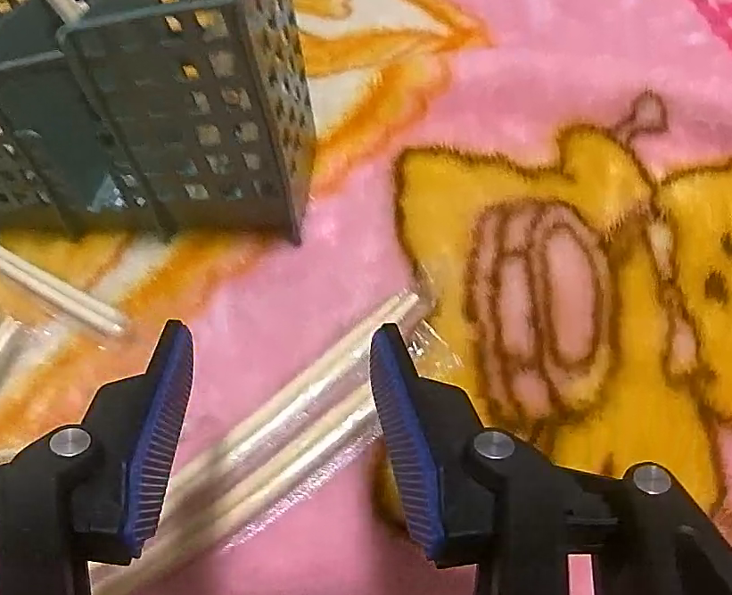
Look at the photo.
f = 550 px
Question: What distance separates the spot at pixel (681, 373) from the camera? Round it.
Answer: Around 0.17 metres

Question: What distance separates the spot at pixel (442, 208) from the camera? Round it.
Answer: Around 0.22 metres

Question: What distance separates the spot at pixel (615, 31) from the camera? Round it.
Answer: Around 0.28 metres

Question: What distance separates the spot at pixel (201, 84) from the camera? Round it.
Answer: Around 0.16 metres

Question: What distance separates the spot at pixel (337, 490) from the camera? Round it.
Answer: Around 0.16 metres

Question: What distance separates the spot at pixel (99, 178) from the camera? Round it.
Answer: Around 0.22 metres

